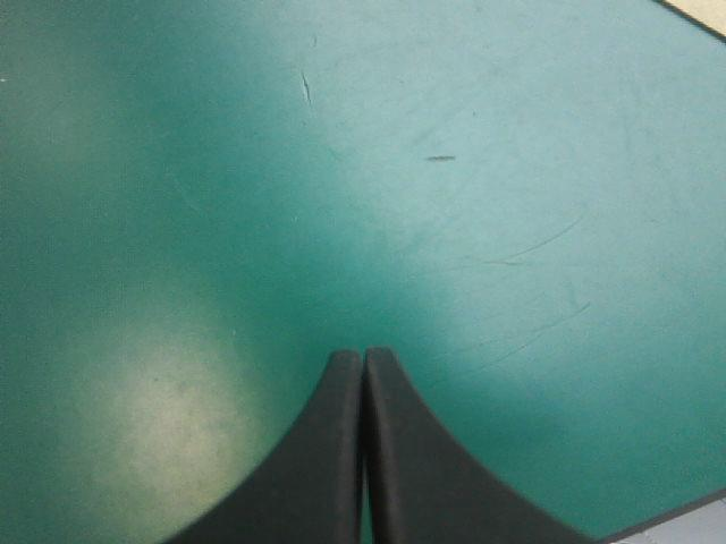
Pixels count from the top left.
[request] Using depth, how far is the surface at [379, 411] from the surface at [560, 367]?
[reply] 10.7 centimeters
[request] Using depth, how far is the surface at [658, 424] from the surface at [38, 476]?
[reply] 19.9 centimeters
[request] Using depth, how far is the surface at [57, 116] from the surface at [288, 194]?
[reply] 8.5 centimeters
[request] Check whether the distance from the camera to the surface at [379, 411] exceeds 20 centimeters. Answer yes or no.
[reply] no
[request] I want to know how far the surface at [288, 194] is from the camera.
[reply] 18.8 centimeters
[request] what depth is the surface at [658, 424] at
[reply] 17.4 centimeters
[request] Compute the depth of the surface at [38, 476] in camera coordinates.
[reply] 18.7 centimeters
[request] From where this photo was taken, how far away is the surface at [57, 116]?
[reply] 19.5 centimeters
